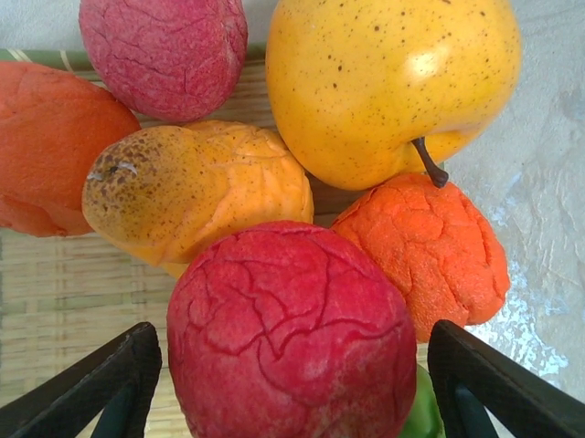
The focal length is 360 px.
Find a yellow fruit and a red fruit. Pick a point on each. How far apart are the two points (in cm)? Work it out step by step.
Yellow fruit: at (368, 77), depth ≈ 8.8 cm
Red fruit: at (291, 332), depth ≈ 6.9 cm
Offset in the image plane ≈ 6.0 cm
Depth offset = 8.8 − 6.9 = 1.9 cm
Total distance = √(offset in the image plane² + depth offset²) = √(6.0² + 1.9²) = 6.3 cm
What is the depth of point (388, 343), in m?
0.073
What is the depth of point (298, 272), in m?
0.077
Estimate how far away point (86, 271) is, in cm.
16.0
